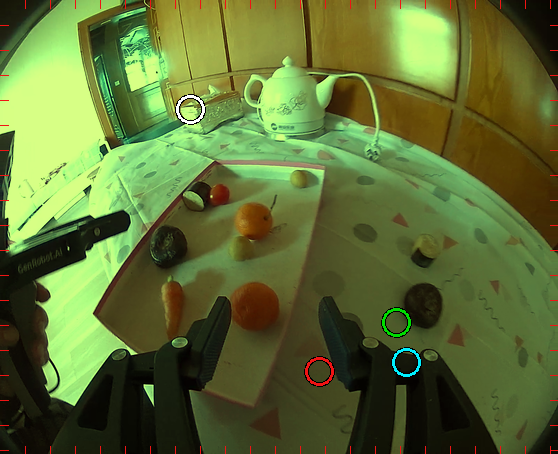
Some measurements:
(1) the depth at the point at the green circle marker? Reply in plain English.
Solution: That's 16.4 cm.
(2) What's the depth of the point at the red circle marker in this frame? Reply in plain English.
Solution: Looks like 14.5 cm.
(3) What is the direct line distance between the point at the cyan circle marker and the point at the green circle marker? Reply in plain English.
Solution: About 12.1 cm apart.
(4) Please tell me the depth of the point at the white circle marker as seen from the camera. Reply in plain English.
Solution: The camera is 49.9 cm from the point at the white circle marker.
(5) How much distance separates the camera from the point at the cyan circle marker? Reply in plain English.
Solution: Approximately 6.3 cm.
